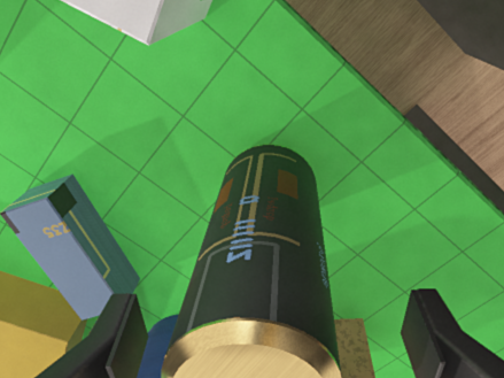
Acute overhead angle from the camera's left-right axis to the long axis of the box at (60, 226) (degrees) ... 69
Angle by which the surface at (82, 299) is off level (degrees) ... 0
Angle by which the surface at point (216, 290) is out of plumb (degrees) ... 0
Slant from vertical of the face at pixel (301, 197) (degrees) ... 0
